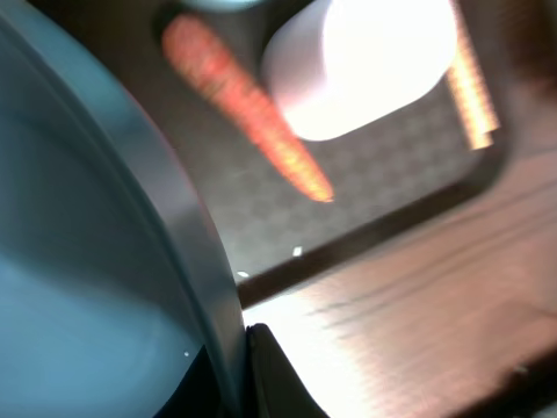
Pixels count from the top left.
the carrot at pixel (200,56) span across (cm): 2.3
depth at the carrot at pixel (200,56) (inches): 7.7
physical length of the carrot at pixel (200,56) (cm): 13.4
